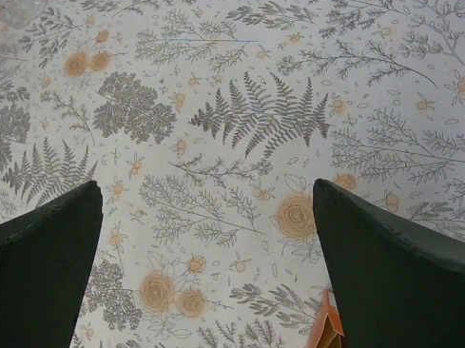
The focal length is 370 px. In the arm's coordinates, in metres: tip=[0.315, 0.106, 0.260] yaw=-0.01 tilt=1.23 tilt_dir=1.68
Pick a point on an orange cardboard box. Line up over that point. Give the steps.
Orange cardboard box: at (327, 347)
Where the gripper would land: (291, 239)
Error right in the picture ≈ 0.032 m
Error up in the picture ≈ -0.078 m
Picture right, in the arm's axes = (cos(yaw), sin(yaw)) = (cos(-0.01), sin(-0.01)) = (1.000, -0.010)
Picture up, in the arm's axes = (-sin(yaw), cos(yaw)) = (0.010, 1.000)
Move = error right × picture right + error up × picture up = 0.032 × (1.000, -0.010) + (-0.078) × (0.010, 1.000) = (0.031, -0.078) m
New position = tip + move = (0.315, 0.106) + (0.031, -0.078) = (0.346, 0.028) m
Distance to move = √(0.031² + (-0.078)²) = 0.084 m
Lined up already (within 0.02 m)? 0.084 ≥ 0.02, so no
